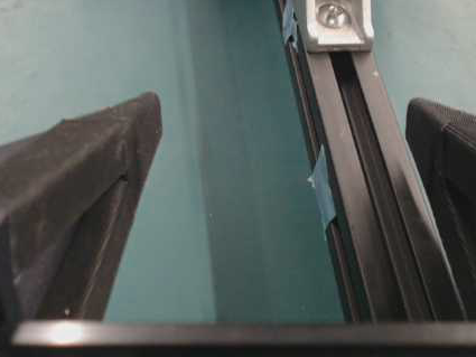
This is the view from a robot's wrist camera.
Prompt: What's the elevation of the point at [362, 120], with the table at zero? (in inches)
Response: 1.3

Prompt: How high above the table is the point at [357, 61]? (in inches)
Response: 1.4

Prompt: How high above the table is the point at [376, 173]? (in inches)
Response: 1.4

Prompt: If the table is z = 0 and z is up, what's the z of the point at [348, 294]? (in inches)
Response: 1.0

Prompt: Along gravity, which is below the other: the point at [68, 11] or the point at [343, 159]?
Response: point at [68, 11]

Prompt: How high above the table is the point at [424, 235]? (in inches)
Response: 1.5

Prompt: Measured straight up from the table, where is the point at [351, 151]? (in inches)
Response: 1.4

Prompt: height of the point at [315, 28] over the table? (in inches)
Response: 1.6

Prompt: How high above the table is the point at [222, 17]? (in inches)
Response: 0.0

